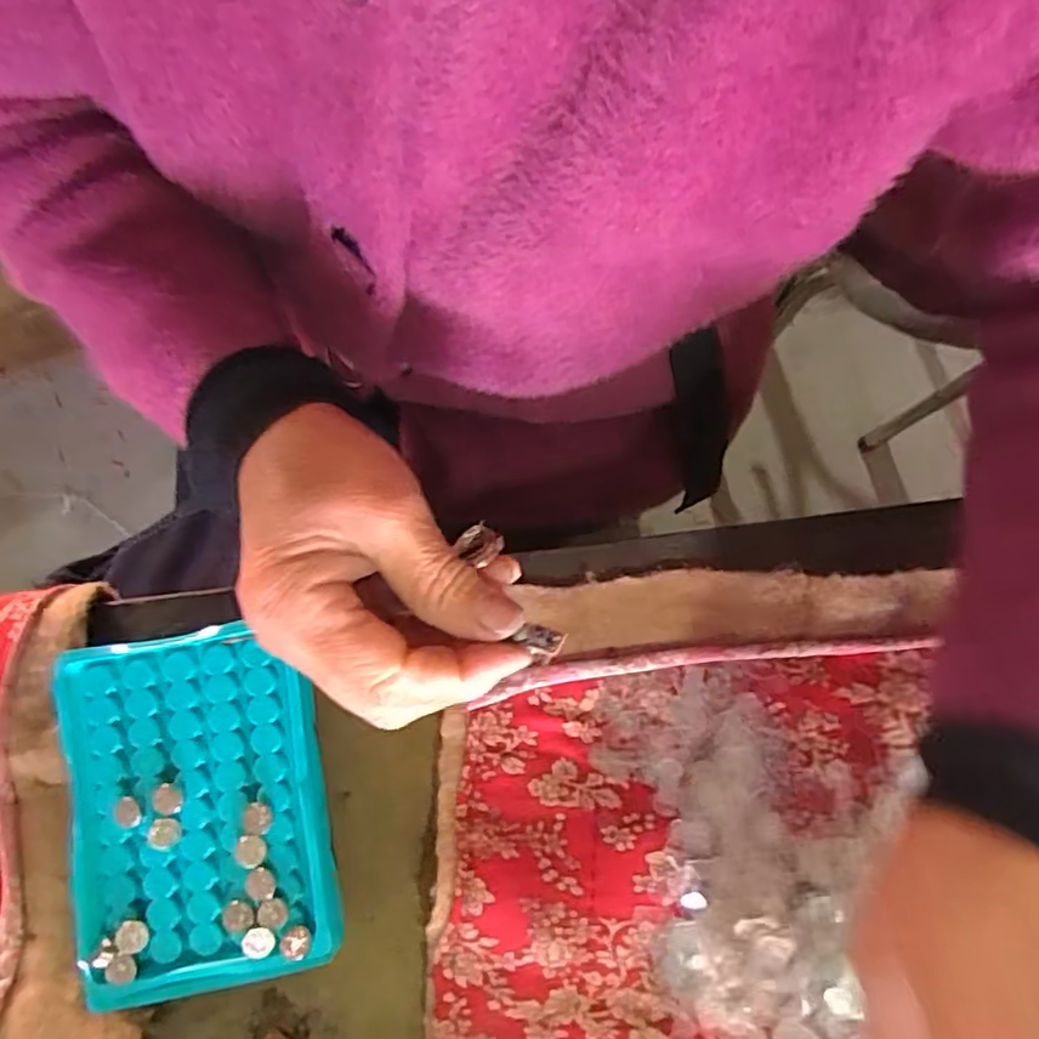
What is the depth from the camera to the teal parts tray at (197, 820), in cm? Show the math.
Edges: (170, 637), (217, 990)
Physical size across the view ~ 14.2 cm
Size in pixels = sqrt((217 - 170)**2 + (990 - 637)**2) = 356 px
Focal length ~ 740 px
Depth = focal length * physical size / size in pixels = 740 * 14.2 / 356 = 29.5 cm
